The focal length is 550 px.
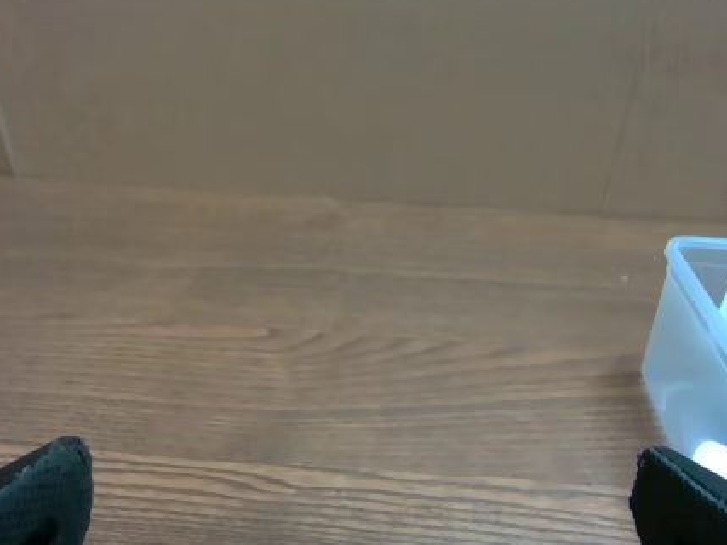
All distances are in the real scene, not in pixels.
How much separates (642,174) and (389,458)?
44.5 cm

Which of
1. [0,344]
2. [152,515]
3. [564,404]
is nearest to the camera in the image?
[152,515]

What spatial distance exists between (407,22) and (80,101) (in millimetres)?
347

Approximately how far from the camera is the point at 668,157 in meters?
0.572

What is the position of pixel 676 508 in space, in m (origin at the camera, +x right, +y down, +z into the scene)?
(0.048, 0.036, 0.083)

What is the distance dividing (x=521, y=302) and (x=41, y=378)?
0.352 metres

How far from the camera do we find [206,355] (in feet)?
1.240

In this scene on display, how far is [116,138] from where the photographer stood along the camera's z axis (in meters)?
0.595

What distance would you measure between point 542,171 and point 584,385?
0.289 m

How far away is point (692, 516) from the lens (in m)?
0.079

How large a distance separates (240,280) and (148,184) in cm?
23.5

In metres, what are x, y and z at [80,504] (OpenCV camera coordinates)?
(-0.048, 0.039, 0.093)

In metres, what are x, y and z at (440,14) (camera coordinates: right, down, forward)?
(0.072, -0.241, 0.514)

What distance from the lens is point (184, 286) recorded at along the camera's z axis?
1.478 feet

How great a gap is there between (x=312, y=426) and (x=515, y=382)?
13.8 cm

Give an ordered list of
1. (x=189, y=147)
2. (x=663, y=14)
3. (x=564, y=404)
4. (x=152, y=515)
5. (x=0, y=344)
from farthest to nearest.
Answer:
(x=189, y=147), (x=663, y=14), (x=0, y=344), (x=564, y=404), (x=152, y=515)

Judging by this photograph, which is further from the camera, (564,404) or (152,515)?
(564,404)

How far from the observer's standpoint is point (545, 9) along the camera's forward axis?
1.662ft

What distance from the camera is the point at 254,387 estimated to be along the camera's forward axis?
0.353 meters

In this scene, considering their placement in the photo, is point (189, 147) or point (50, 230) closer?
point (50, 230)

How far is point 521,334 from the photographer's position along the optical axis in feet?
1.355

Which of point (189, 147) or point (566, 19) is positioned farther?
point (189, 147)

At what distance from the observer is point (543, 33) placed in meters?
0.517
